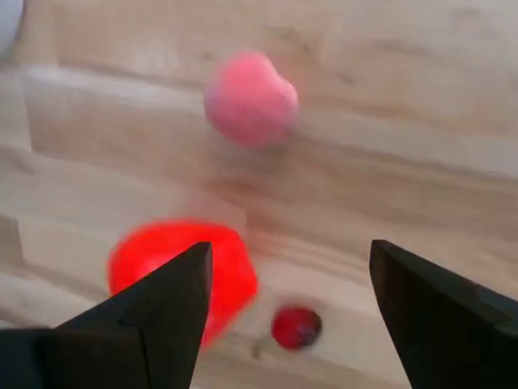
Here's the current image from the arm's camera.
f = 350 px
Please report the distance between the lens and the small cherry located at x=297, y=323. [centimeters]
The depth is 16.1 centimeters.
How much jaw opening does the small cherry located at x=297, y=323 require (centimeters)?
About 2.3 centimeters across.
